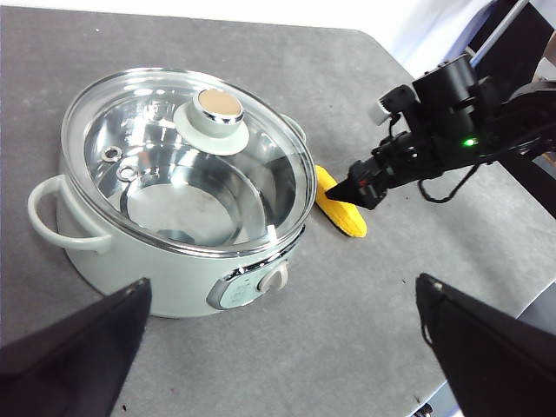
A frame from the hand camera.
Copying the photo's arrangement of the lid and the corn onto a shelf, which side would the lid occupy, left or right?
left
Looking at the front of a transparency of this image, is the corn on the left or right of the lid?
right
